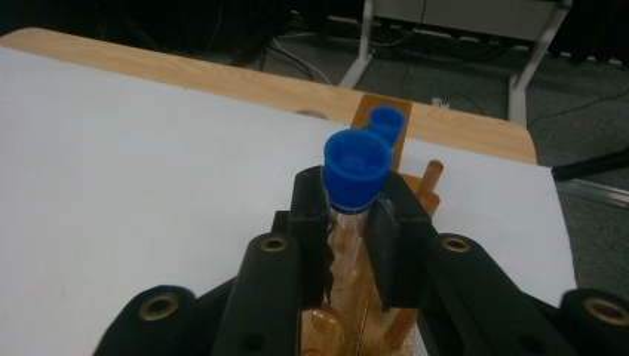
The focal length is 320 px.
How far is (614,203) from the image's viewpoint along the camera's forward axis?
112.0 centimetres

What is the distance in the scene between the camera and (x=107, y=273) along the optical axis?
0.227 meters

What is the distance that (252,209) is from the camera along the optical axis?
0.874 ft

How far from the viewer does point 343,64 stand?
170.5 cm

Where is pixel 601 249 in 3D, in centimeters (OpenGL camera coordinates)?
(89.7, -22.6, -99.9)

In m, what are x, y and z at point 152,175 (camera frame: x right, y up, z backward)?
(-0.147, 0.002, -0.292)

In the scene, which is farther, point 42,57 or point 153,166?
point 42,57

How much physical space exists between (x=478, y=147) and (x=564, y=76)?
177.8cm

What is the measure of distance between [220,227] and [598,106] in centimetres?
188.0

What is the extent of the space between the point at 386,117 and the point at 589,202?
4.441 ft

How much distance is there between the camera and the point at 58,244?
24.3 centimetres

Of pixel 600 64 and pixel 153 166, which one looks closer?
pixel 153 166

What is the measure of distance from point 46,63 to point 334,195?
1.758ft

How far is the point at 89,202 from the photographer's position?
27.0cm

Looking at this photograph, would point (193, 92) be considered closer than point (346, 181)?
No

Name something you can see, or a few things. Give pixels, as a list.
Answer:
- wooden rack [399, 156]

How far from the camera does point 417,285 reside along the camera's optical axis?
73mm

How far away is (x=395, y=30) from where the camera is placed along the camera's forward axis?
195.0cm
